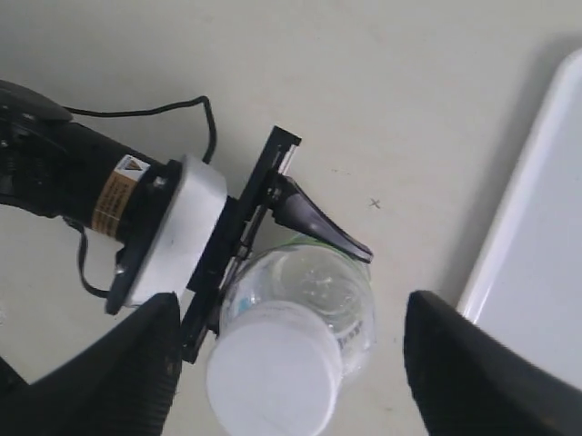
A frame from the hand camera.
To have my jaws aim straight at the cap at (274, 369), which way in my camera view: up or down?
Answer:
down
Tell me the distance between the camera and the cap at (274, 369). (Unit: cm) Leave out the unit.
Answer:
12.6
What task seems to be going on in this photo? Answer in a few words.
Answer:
Picking up or placing a clear bottle
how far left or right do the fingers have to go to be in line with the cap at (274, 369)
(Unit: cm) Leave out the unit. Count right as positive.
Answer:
-0.6
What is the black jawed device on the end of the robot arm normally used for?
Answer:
It is used for gripping and holding objects.
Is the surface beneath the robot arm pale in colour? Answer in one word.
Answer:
Yes
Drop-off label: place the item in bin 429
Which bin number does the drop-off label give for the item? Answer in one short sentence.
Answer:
The item should go in bin 429.
